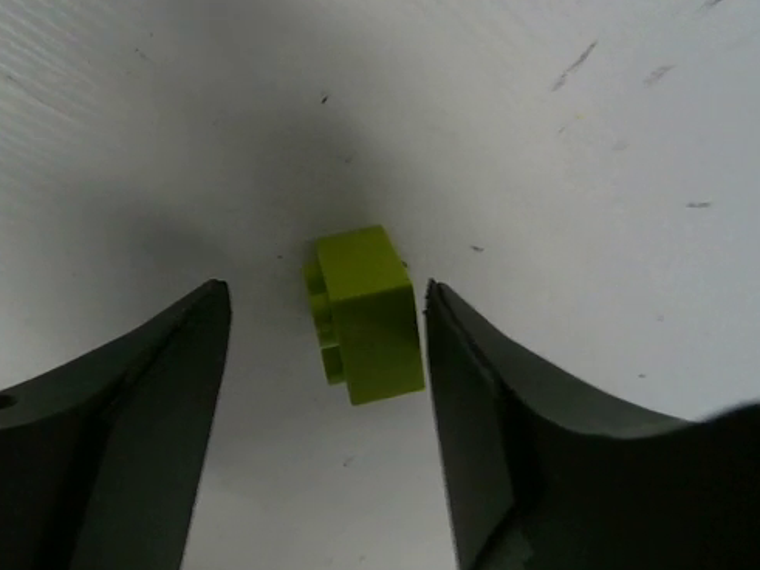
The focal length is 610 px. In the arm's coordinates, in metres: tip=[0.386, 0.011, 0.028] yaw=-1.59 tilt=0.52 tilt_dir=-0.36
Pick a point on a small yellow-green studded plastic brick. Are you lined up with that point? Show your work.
Small yellow-green studded plastic brick: pixel (359, 287)
Spot straight below the gripper: (326, 295)
Error right in the image ≈ 0.006 m
Error up in the image ≈ 0.007 m
Image right, in the arm's axes = (cos(yaw), sin(yaw)) = (cos(-1.59), sin(-1.59)) = (-0.019, -1.000)
Image up, in the arm's axes = (-sin(yaw), cos(yaw)) = (1.000, -0.019)
Move = error right × image right + error up × image up = 0.006 × (-0.019, -1.000) + 0.007 × (1.000, -0.019) = (0.007, -0.006) m
Goal = tip + move = (0.386, 0.011) + (0.007, -0.006) = (0.393, 0.005) m
Distance to move = √(0.007² + (-0.006)²) = 0.009 m
Lined up (within 0.02 m)? 0.009 < 0.02, so yes
